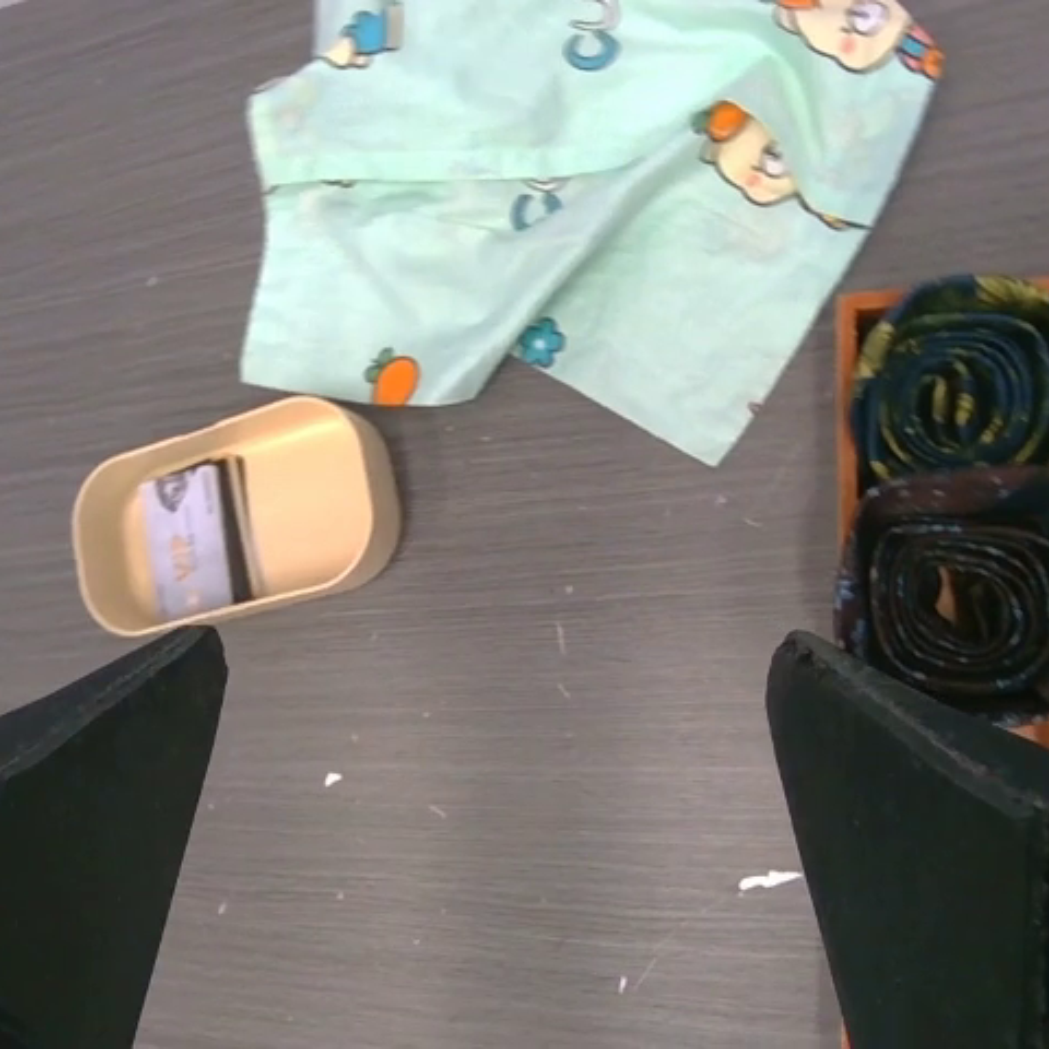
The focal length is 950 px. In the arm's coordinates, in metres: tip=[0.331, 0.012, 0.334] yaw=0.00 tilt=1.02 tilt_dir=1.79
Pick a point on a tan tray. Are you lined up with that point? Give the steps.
Tan tray: pixel (315, 457)
Going straight down, the gripper lands at: (729, 641)
Gap right in the image: about -0.223 m
Gap up in the image: about 0.103 m
Image right, in the arm's axes = (cos(yaw), sin(yaw)) = (cos(0.00), sin(0.00)) = (1.000, 0.000)
Image up, in the arm's axes = (-sin(yaw), cos(yaw)) = (0.000, 1.000)
Move = gap right * image right + gap up * image up = -0.223 * (1.000, 0.000) + 0.103 * (0.000, 1.000) = (-0.223, 0.103) m
New position = tip + move = (0.331, 0.012) + (-0.223, 0.103) = (0.108, 0.115) m
Length of the move = sqrt((-0.223)^2 + 0.103^2) = 0.246 m
Lined up (within 0.02 m)? 0.246 >= 0.02, so no
